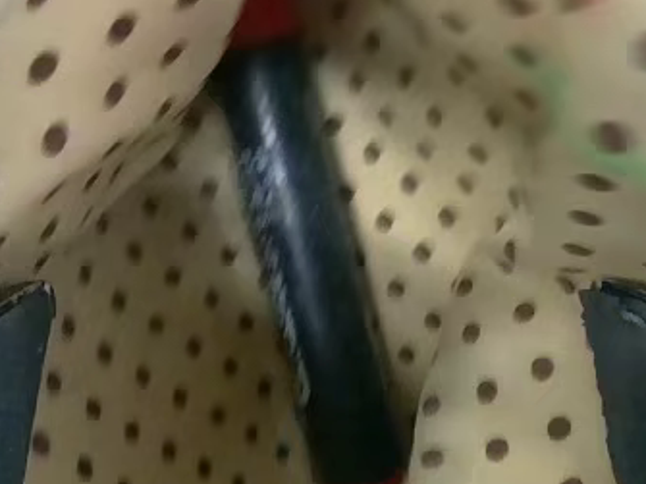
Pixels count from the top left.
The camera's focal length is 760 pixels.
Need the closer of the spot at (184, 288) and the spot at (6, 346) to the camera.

the spot at (6, 346)

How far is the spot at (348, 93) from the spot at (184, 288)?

about 5 centimetres

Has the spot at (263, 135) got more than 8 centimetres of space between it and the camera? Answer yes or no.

yes

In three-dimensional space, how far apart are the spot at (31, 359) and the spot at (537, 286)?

about 7 centimetres

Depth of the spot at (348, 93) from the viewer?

about 14 centimetres

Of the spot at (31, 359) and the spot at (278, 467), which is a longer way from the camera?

the spot at (278, 467)

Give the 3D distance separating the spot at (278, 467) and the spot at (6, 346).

about 8 centimetres

